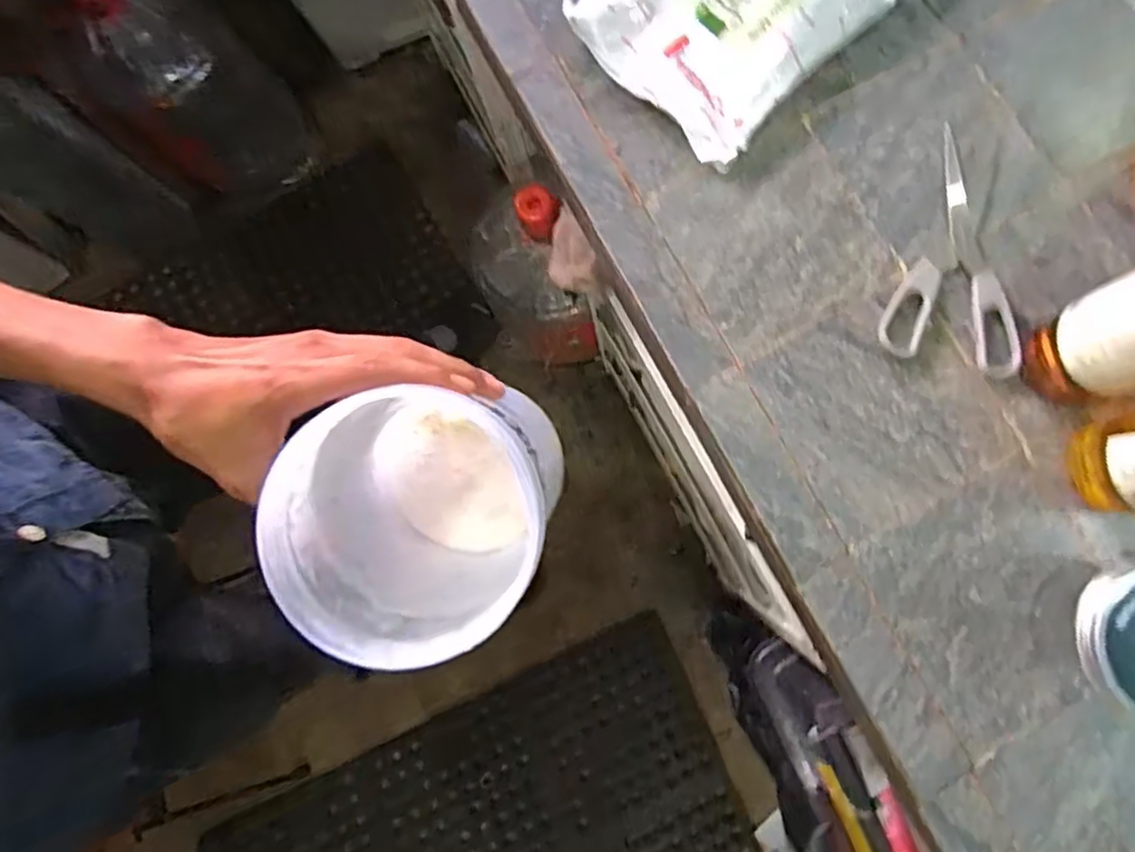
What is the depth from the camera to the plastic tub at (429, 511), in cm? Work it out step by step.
Edges: (257, 503), (559, 501)
True size parallel to the image plane ~ 17.5 cm
Apparent size = sqrt((559 - 257)**2 + (503 - 501)**2) = 302 px
Focal length ~ 680 px
Depth = focal length * true size / apparent size = 680 * 17.5 / 302 = 39.4 cm
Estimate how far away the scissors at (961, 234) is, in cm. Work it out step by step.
Edges: (946, 123), (914, 360)
True size parallel to the image plane ~ 17.8 cm
Apparent size = sqrt((946 - 914)**2 + (360 - 123)**2) = 239 px
Depth = focal length * true size / apparent size = 680 * 17.8 / 239 = 50.6 cm
